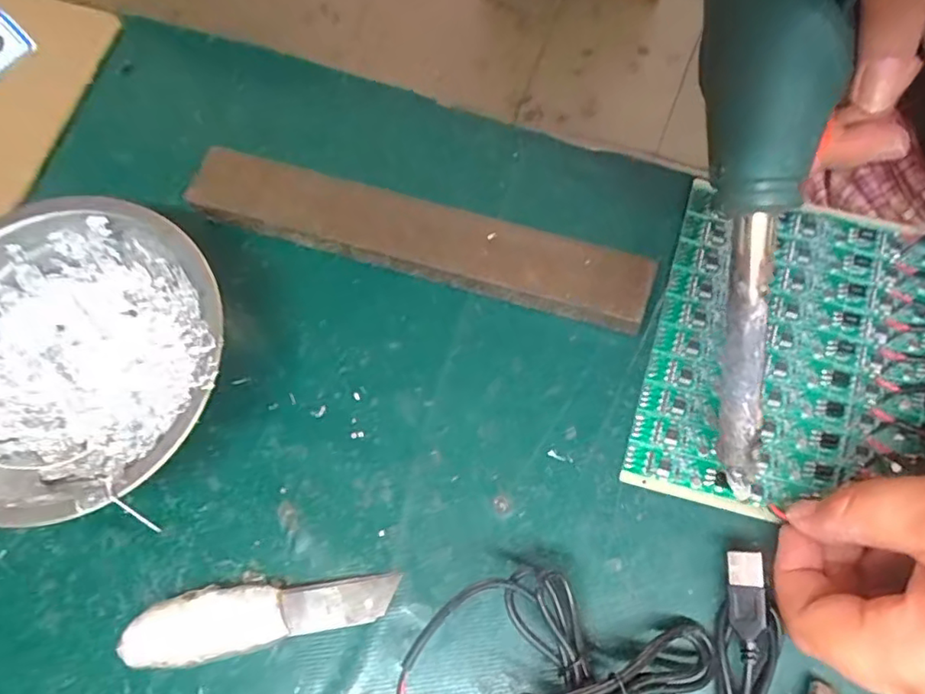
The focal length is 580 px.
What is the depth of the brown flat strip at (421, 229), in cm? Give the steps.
Opposite edges: (193, 180), (649, 299)
Actual size ~ 20.5 cm
Size in pixels = sqrt((649 - 193)**2 + (299 - 180)**2) = 471 px
Distance from the camera = focal length * actual size / size in pixels = 580 * 20.5 / 471 = 25.2 cm
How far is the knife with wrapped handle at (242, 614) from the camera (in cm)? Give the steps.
Opposite edges: (116, 647), (399, 578)
Actual size ~ 11.3 cm
Size in pixels = sqrt((399 - 116)**2 + (647 - 578)**2) = 291 px
Distance from the camera = focal length * actual size / size in pixels = 580 * 11.3 / 291 = 22.5 cm
